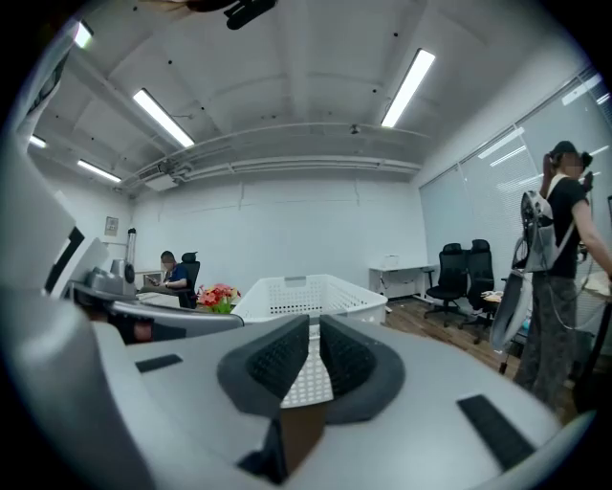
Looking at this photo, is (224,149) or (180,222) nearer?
(224,149)

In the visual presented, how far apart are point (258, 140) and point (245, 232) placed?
74.05 inches

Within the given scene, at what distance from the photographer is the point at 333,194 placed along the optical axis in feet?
9.251

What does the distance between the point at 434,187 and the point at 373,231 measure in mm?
1475

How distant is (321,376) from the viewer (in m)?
0.190

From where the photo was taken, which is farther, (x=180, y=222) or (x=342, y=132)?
(x=180, y=222)

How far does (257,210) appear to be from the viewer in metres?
2.783

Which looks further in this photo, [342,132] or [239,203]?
[239,203]

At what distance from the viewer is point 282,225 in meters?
2.747

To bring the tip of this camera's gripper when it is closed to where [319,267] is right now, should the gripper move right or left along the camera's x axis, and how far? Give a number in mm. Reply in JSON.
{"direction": "right", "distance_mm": 136}

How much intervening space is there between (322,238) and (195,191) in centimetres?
328.2

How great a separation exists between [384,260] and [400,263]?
65.6 cm

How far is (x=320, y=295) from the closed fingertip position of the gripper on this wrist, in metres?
0.436

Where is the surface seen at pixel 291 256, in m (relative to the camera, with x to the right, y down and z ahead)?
(-0.411, 0.243, 2.683)

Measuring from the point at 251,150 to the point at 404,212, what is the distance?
138.16 inches

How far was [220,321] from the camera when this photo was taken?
9.1cm

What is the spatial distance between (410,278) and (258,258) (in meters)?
2.977

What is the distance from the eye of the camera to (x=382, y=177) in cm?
285.8

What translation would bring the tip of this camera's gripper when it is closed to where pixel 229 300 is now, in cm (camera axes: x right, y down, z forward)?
(-31.3, 16.4, 37.6)

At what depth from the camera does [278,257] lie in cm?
267.9

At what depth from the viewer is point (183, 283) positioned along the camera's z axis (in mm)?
1459

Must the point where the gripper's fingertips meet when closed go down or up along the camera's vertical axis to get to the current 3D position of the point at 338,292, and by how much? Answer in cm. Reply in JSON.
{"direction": "down", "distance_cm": 9.4}

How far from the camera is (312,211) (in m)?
2.779

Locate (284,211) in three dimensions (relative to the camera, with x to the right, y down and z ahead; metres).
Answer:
(-0.565, -0.656, 2.780)

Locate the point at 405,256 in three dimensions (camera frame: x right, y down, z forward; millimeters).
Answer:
(1888, 242, 2632)
